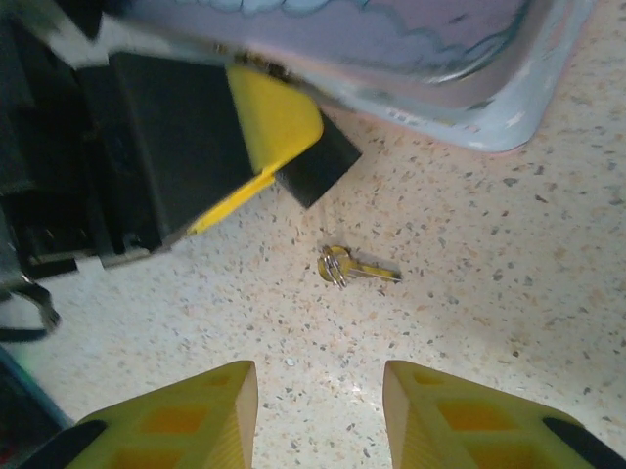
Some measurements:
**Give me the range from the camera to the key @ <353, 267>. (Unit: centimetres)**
around 17.0 centimetres

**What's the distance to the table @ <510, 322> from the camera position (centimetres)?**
around 13.5 centimetres

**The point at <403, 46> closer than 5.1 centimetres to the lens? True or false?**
false

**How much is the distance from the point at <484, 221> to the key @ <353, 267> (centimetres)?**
around 5.7 centimetres

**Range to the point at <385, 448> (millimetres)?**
around 157 millimetres

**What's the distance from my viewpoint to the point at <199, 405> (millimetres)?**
around 71 millimetres

